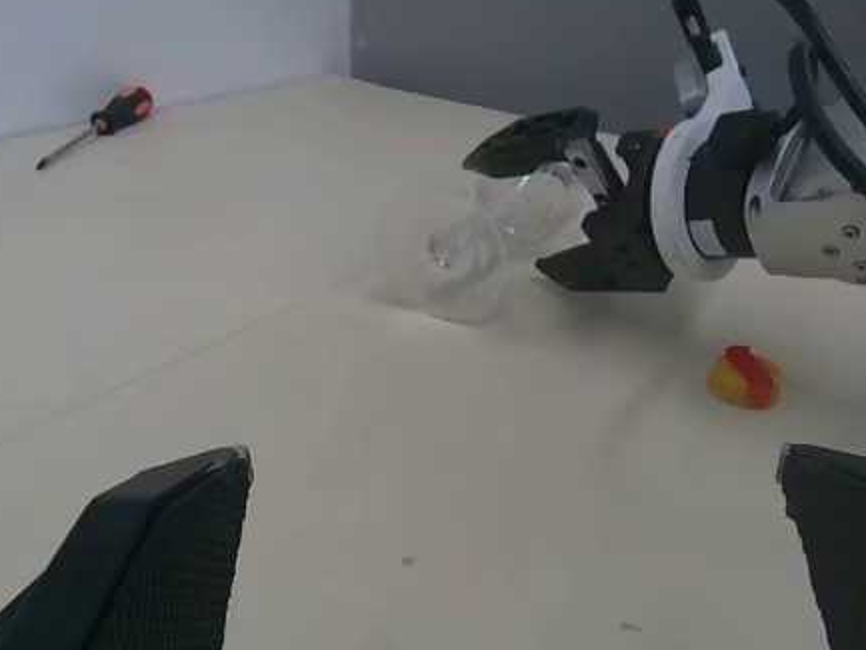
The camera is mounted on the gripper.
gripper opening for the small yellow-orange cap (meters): 0.030
